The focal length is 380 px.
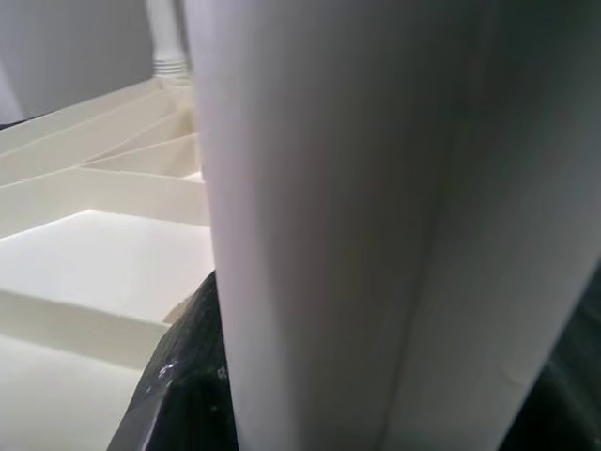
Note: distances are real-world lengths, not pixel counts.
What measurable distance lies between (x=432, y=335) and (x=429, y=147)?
0.03m

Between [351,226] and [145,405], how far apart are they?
0.131 ft

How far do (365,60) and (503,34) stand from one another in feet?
0.05

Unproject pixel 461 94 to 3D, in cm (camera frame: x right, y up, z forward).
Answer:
(1.8, 1.4, 4.2)

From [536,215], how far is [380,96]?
26mm

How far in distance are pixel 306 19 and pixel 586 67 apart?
0.103 ft

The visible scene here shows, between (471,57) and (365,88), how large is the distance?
0.01 meters

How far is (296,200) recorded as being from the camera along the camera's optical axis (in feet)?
0.17

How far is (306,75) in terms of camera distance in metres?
0.04

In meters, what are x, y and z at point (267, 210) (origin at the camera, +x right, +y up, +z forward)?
(-0.005, 0.001, 0.053)

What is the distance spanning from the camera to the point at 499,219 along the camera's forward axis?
4.8 cm

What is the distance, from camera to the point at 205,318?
0.06m

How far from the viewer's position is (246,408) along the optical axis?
0.06m

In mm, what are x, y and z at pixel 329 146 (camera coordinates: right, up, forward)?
(4, 9, 46)

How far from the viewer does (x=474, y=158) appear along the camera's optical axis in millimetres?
44

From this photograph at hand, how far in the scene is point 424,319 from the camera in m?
0.05

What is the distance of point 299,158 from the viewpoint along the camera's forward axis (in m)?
0.05

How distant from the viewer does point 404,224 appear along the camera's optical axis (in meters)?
0.05
